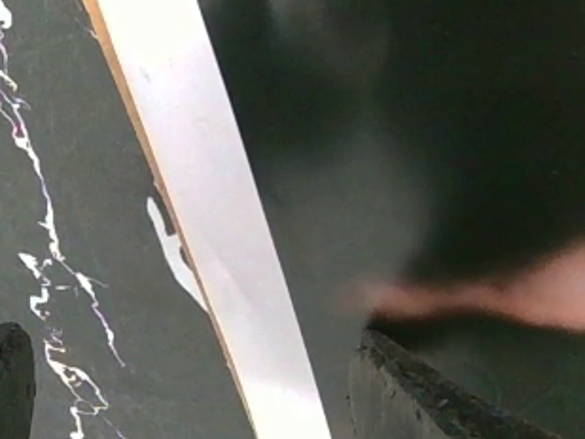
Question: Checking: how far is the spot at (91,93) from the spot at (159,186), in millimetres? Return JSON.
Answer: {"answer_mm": 21}

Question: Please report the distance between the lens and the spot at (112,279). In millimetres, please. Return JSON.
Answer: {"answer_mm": 169}

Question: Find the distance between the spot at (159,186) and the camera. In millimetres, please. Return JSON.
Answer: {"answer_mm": 152}

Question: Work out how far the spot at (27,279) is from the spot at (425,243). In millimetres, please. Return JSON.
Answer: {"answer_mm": 91}

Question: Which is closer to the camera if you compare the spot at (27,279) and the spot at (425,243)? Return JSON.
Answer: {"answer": "spot at (425,243)"}

